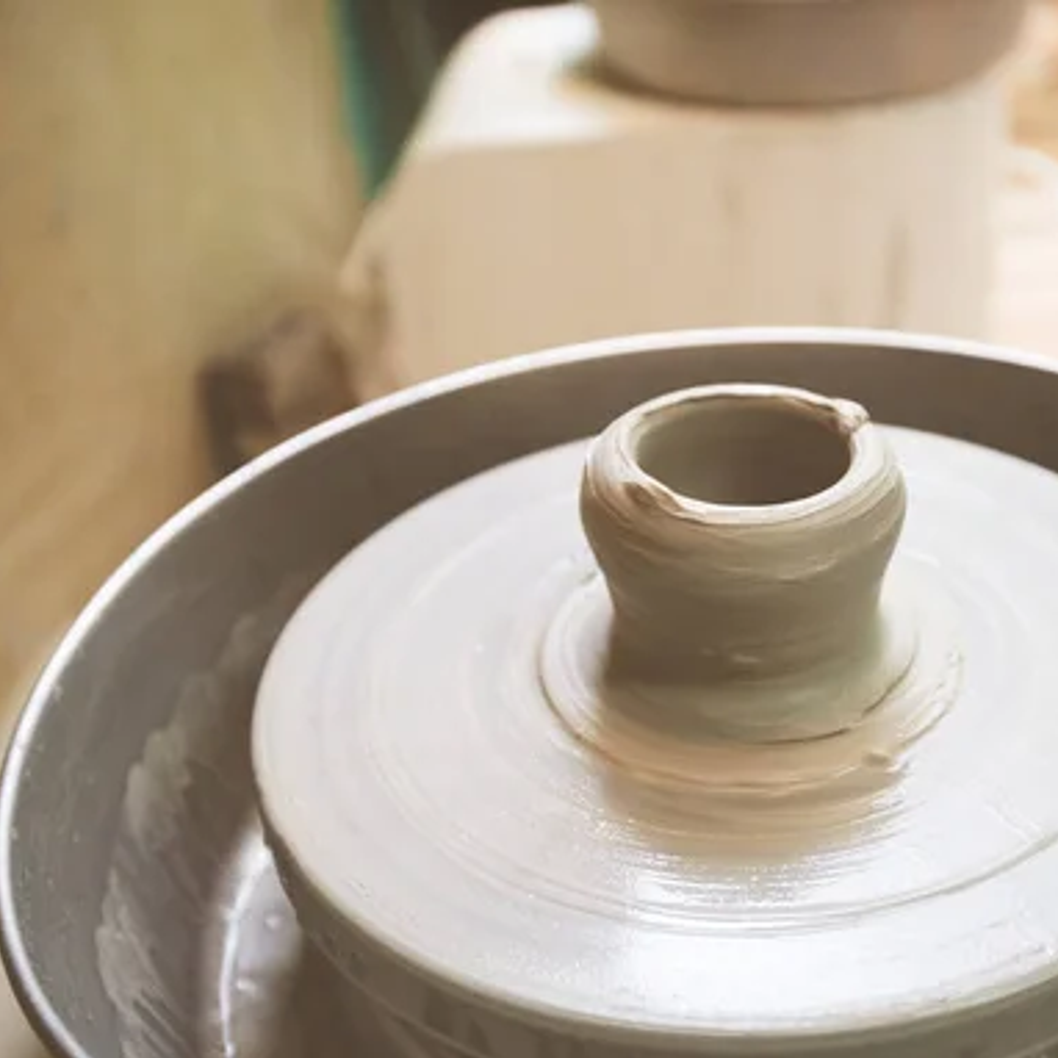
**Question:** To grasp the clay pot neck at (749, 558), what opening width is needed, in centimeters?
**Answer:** 10.0 centimeters.

